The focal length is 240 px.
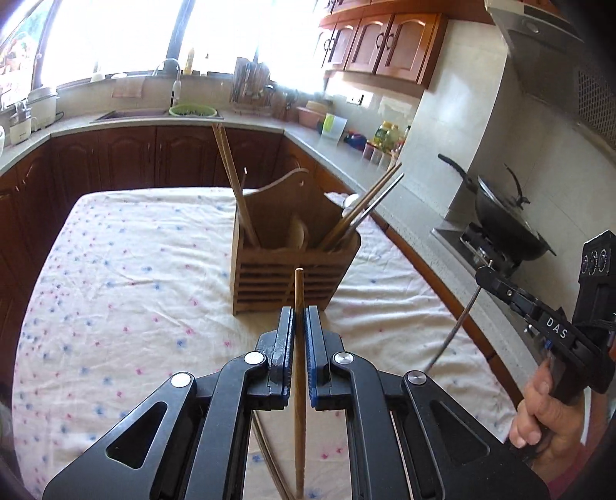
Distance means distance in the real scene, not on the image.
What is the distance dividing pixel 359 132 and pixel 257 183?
769 millimetres

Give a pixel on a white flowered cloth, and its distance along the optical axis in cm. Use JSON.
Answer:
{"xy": [134, 269], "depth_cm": 30.7}

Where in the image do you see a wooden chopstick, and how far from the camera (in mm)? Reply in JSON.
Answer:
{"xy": [298, 292], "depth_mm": 132}

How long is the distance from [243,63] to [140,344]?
1666 mm

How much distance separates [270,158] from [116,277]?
46.65 inches

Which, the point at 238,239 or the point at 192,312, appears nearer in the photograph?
the point at 238,239

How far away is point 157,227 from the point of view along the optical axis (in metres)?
0.39

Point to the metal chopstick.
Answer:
[454, 330]

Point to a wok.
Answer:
(504, 223)

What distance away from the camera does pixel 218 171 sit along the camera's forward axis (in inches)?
49.24

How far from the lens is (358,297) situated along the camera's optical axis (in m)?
0.40

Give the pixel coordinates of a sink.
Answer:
(130, 114)

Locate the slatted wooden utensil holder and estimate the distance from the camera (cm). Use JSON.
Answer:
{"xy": [269, 284], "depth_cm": 28.5}

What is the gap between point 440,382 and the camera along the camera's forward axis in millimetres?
282

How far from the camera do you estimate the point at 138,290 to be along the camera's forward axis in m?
0.28

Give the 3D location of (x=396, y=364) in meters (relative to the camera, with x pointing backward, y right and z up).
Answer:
(-0.301, 0.148, -0.166)

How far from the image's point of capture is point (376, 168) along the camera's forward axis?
3.334ft

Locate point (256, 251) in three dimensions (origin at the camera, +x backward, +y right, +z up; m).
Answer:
(-0.246, -0.042, 0.001)

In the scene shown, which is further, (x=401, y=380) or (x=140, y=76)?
(x=140, y=76)

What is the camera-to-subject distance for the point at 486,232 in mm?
555

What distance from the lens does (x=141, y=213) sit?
0.41 metres

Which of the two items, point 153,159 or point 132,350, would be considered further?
point 153,159

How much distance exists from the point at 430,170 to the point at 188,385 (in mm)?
982
